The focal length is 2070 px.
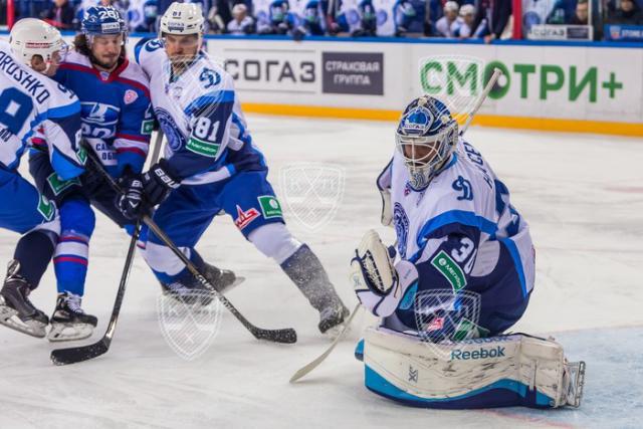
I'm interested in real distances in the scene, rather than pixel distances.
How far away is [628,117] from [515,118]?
1.17 meters

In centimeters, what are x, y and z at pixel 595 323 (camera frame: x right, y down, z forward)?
(91, 36, 684)

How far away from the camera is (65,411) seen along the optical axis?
548 centimetres

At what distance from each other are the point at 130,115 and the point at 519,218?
170 centimetres

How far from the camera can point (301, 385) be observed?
580cm

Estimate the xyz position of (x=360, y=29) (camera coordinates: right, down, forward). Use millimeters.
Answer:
(318, -1522, 17041)

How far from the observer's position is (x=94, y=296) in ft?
25.0

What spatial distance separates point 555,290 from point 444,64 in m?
8.51

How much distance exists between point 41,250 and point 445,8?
32.8 ft

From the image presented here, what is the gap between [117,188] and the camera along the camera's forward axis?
6.85 metres

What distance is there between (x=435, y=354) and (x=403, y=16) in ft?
38.0

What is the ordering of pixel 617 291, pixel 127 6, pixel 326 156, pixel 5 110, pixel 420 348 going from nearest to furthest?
1. pixel 420 348
2. pixel 5 110
3. pixel 617 291
4. pixel 326 156
5. pixel 127 6

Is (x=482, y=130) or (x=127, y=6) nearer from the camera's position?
(x=482, y=130)

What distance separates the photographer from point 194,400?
5.60 m

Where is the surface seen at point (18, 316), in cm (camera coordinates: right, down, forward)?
(-93, 31, 633)

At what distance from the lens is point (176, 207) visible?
7.02 metres

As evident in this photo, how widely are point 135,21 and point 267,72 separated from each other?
6.90ft

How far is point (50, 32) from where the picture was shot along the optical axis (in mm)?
6461

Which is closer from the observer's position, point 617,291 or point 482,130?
point 617,291

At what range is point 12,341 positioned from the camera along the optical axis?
664cm

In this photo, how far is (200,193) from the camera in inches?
273

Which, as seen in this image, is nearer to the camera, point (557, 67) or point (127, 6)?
point (557, 67)

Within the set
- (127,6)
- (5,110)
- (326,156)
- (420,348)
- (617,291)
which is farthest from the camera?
(127,6)
